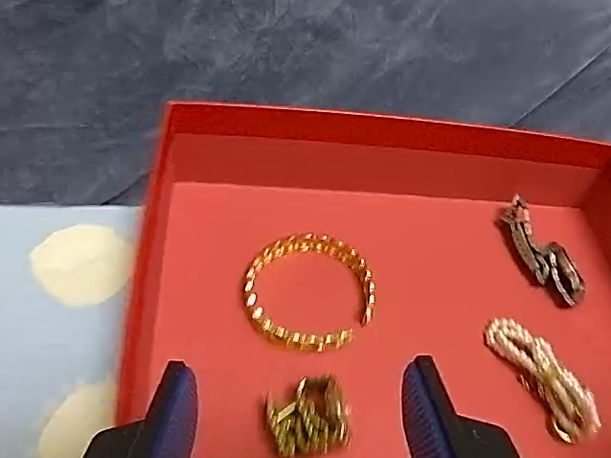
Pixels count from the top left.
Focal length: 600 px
Query: If the gold watch at <306, 417> is pushed straight away from the dark silver watch at <543, 253>, which way does the gold watch at <306, 417> slide in the image, left or right? Return JSON.
Result: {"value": "left"}
Query: If you extend the line from the gold watch at <306, 417> through the dark silver watch at <543, 253> beyond the dark silver watch at <543, 253>, does it keep heading left or right horizontally? Return JSON.
Result: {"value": "right"}
